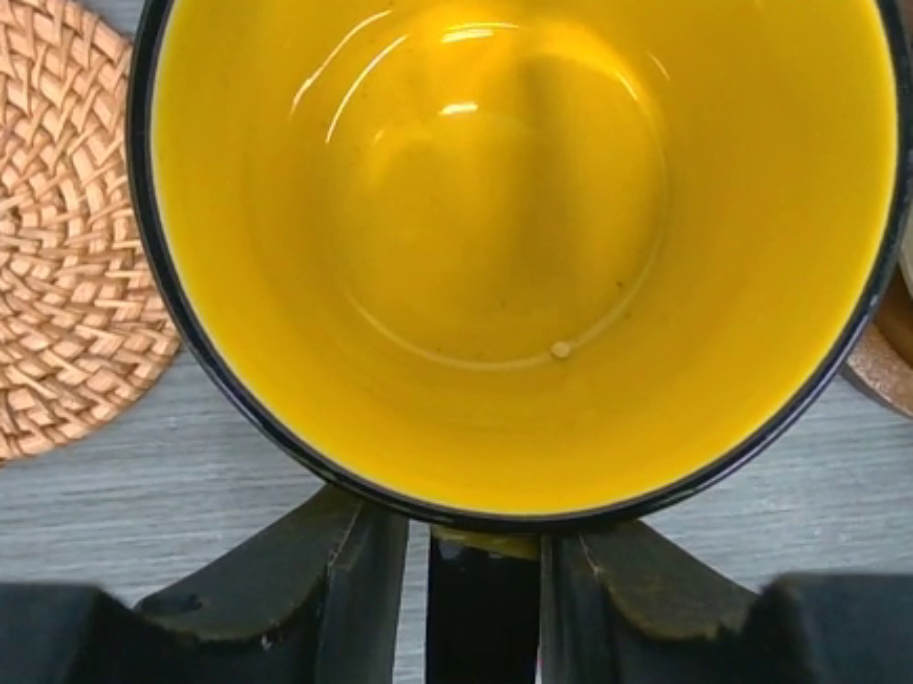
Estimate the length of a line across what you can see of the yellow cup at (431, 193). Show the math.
Physical span ~ 8.5 cm
Edge pixels: (135, 193), (907, 193)
Span in pixels = 907 - 135 = 772 px
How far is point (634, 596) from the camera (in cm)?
7.7
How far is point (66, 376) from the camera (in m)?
0.18
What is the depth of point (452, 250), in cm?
13.9
